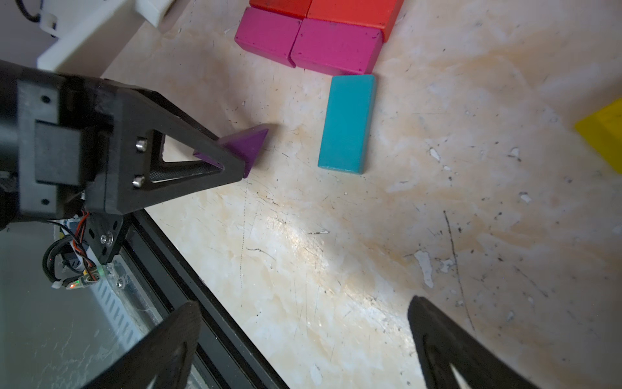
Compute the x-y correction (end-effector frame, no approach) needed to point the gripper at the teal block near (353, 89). right 1.3 in; up 3.0 in
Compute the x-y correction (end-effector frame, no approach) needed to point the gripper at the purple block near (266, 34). left 1.2 in; up 4.4 in
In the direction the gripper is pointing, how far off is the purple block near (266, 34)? 5.8 in
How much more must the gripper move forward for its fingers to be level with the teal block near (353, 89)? 3.8 in
